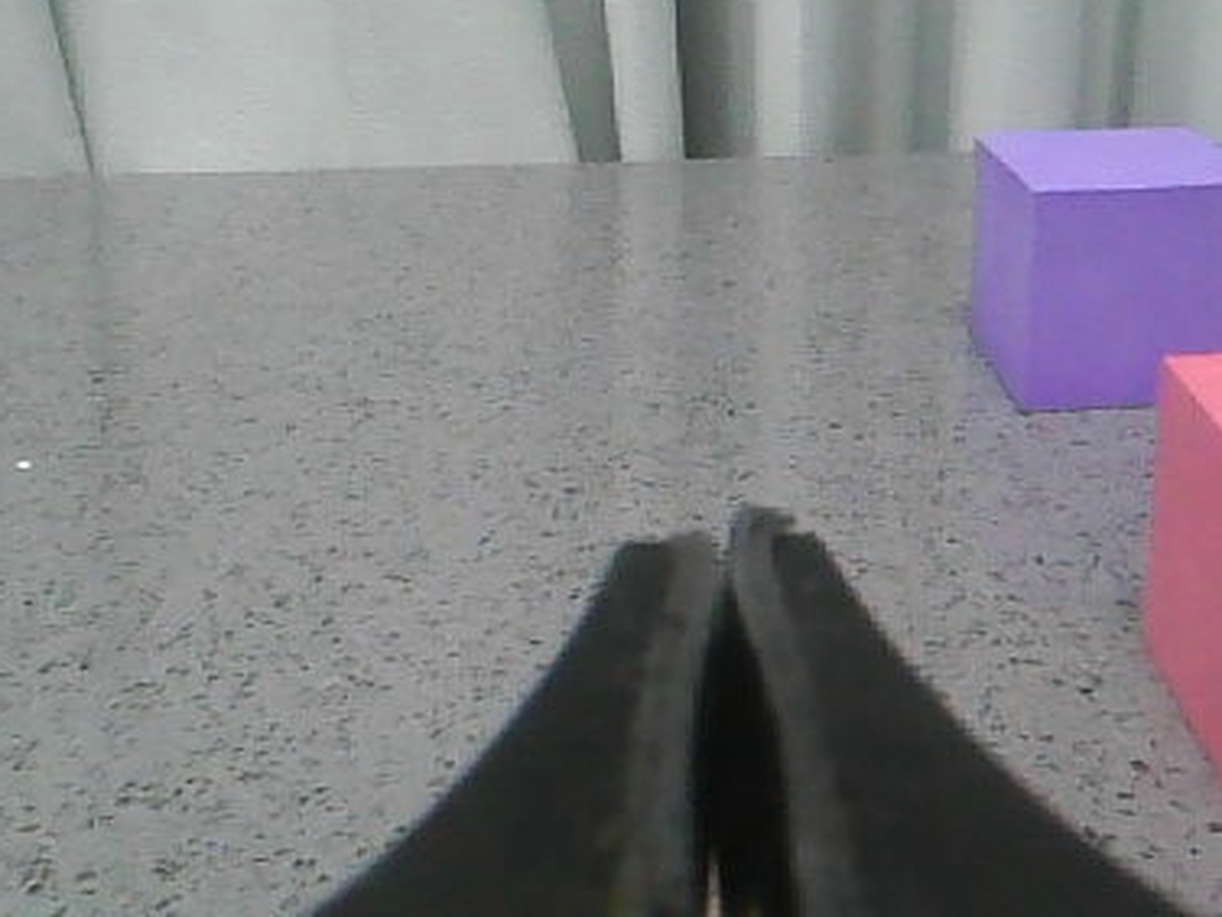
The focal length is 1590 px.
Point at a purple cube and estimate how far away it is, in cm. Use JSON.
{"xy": [1119, 261], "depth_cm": 39.9}
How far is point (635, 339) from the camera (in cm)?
46.7
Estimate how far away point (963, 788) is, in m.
0.081
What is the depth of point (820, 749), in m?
0.085
